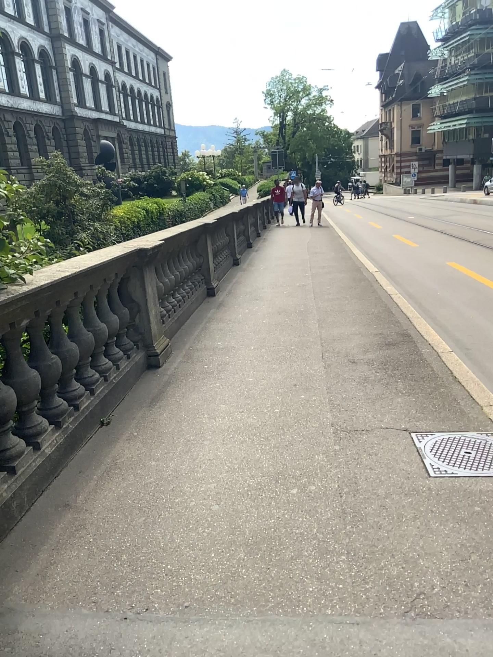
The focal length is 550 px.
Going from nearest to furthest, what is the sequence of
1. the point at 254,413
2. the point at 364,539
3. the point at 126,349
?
the point at 364,539 < the point at 254,413 < the point at 126,349

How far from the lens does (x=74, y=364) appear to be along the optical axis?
3.39 m

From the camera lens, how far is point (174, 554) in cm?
241

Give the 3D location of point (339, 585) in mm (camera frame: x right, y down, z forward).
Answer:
(373, 1052, 2176)

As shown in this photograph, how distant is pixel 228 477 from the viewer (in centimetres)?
306

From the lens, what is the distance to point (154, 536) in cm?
254

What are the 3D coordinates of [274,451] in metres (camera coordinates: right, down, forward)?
(0.18, 0.80, 3.35)

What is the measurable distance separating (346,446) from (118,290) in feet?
6.64

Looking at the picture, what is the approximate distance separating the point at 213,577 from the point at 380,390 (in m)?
2.39

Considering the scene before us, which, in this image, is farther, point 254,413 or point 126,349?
point 126,349

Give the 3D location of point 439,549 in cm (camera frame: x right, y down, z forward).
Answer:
(84, 99, 236)

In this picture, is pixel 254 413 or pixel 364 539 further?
pixel 254 413

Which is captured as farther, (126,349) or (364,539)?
(126,349)

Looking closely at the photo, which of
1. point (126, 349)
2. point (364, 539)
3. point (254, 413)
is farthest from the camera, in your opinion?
point (126, 349)

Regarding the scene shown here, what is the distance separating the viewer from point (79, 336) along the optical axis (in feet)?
11.3

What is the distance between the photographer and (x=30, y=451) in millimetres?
2762

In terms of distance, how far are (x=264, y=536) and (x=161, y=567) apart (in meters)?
0.49

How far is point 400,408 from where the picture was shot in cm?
389

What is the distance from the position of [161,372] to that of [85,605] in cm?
277

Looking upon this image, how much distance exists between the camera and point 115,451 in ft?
11.1

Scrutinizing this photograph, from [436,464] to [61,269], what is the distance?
2.46 meters

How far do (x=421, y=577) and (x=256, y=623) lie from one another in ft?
2.28

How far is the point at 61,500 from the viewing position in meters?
2.82
